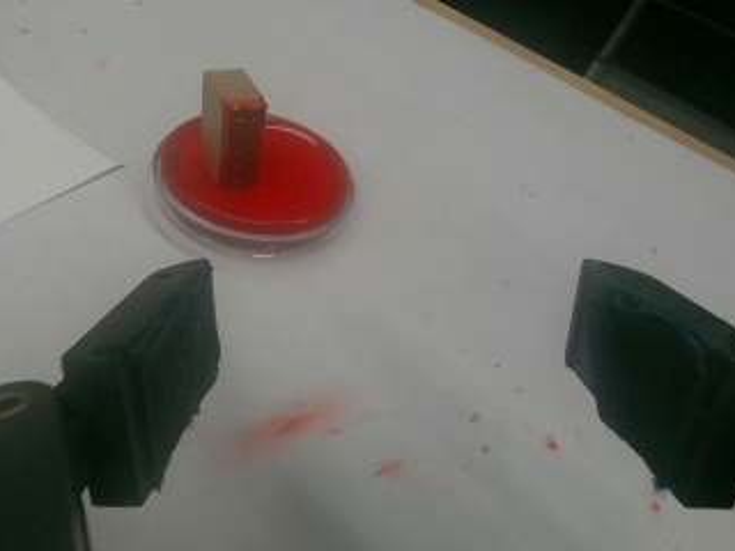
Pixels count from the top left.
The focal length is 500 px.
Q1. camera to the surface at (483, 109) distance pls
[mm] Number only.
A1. 330

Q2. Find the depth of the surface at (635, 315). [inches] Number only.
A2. 3.2

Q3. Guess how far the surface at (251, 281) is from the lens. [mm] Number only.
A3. 179

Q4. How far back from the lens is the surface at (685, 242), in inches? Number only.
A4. 11.3

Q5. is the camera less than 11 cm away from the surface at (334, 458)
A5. nope

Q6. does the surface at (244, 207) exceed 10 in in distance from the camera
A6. nope

